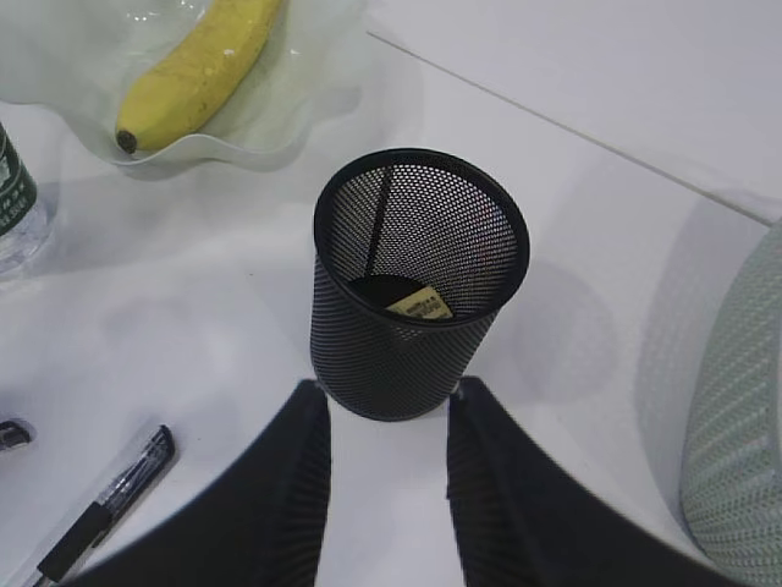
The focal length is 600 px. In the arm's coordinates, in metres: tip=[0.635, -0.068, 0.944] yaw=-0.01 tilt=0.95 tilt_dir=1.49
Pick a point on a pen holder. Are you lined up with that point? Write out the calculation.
Pen holder: pixel (417, 286)
Where the gripper would land if it went straight down: (343, 514)
Error right in the image ≈ 0.037 m
Error up in the image ≈ 0.113 m
Image right, in the arm's axes = (cos(yaw), sin(yaw)) = (cos(-0.01), sin(-0.01)) = (1.000, -0.010)
Image up, in the arm's axes = (-sin(yaw), cos(yaw)) = (0.010, 1.000)
Move = error right * image right + error up * image up = 0.037 * (1.000, -0.010) + 0.113 * (0.010, 1.000) = (0.038, 0.113) m
New position = tip + move = (0.635, -0.068) + (0.038, 0.113) = (0.673, 0.045) m
Distance to move = sqrt(0.038^2 + 0.113^2) = 0.119 m
Lined up (within 0.02 m)? 0.119 >= 0.02, so no
